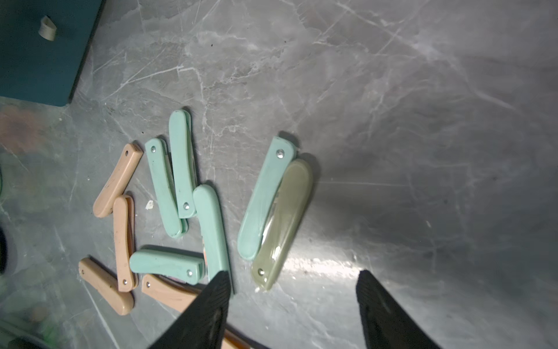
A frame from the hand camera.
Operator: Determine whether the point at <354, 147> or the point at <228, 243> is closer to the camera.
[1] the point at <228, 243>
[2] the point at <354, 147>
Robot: 2
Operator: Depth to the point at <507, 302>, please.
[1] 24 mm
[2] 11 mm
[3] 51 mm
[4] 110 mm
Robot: 4
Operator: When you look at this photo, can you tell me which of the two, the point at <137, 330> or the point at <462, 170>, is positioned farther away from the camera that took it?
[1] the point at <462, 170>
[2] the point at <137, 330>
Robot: 2
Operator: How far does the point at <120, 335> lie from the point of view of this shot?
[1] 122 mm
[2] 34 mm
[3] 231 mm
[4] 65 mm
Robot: 3
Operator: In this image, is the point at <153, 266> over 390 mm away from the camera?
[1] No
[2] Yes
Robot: 1
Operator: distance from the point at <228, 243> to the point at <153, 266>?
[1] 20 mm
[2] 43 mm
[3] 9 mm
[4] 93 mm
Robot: 4
